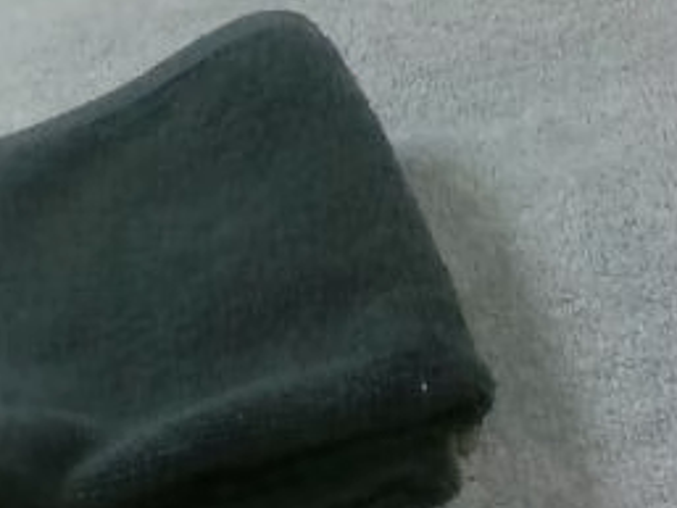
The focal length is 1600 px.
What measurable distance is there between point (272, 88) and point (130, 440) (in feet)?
0.321

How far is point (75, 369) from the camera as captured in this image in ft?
1.129

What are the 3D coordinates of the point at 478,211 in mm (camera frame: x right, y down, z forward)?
(35, -11, 399)

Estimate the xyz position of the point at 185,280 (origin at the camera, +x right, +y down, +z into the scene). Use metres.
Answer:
(-0.033, 0.006, 0.354)

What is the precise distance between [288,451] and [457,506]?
0.133ft

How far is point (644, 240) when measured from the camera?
1.232 ft

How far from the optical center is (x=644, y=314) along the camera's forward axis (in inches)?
14.20

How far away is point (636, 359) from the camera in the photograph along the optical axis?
1.156 feet

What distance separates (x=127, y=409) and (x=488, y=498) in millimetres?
78

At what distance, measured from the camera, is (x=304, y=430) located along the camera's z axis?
0.324 meters

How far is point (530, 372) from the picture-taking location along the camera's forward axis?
0.359 m

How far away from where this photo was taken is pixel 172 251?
14.23 inches

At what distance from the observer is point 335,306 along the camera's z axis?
340 mm

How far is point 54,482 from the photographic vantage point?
1.061ft

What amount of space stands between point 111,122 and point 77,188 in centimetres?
1.9

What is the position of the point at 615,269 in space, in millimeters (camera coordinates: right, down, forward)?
(65, 4, 372)

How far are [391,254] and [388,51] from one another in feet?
0.401

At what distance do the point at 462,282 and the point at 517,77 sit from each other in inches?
2.84
